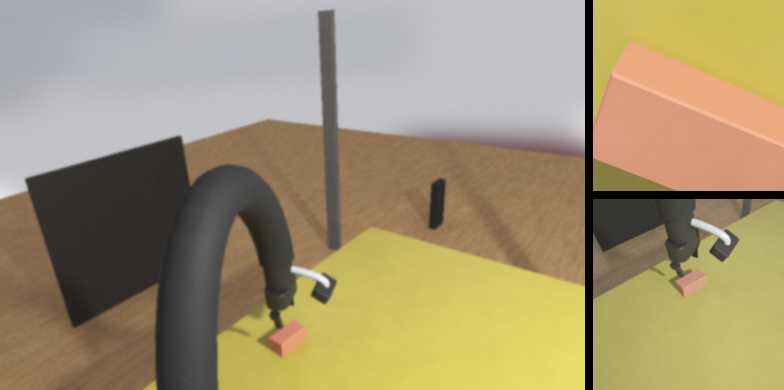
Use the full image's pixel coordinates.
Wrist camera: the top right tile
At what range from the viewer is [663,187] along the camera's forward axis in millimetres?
203

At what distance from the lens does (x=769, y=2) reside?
16.0cm

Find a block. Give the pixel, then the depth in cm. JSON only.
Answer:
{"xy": [696, 134], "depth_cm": 14.6}

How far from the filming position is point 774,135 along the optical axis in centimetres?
14.9

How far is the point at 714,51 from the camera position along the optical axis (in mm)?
170

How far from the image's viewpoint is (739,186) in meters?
0.155

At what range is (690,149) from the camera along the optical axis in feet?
0.489
